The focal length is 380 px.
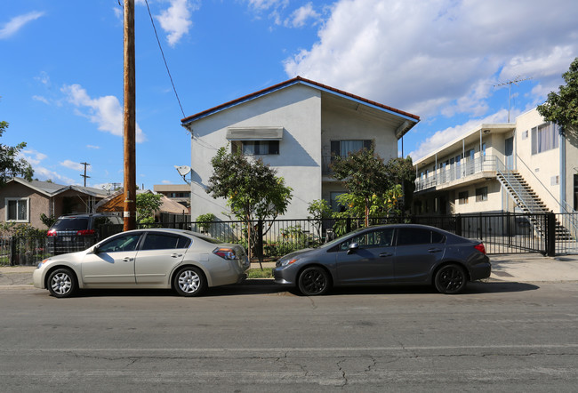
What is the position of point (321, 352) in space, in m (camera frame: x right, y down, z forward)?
(0.39, 1.88, 4.53)

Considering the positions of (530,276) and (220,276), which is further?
(530,276)

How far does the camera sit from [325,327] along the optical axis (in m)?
5.59

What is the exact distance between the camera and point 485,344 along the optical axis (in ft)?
15.5

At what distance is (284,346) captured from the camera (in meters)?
4.77

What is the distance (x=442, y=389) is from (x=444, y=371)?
1.54 feet

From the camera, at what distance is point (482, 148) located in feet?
83.7

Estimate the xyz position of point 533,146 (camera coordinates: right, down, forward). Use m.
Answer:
(13.88, -2.86, 21.34)

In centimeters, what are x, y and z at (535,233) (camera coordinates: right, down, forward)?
(1205, 180, 1833)

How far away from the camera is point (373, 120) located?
19812 millimetres

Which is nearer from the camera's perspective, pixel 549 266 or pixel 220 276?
pixel 220 276

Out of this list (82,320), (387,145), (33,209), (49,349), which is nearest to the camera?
(49,349)

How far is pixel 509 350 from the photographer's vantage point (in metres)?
4.51

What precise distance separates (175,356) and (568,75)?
21.6m

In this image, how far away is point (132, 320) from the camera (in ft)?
20.3

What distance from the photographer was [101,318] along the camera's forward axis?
6.36 m

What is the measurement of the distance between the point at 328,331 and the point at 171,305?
11.3 ft

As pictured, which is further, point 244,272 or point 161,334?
point 244,272

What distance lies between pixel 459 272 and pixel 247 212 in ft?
22.9

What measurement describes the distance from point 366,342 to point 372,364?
0.74 meters

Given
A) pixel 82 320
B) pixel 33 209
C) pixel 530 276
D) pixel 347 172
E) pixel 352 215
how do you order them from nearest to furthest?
pixel 82 320
pixel 530 276
pixel 347 172
pixel 352 215
pixel 33 209

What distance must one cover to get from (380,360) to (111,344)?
11.3ft

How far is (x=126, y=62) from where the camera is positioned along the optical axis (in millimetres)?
9961
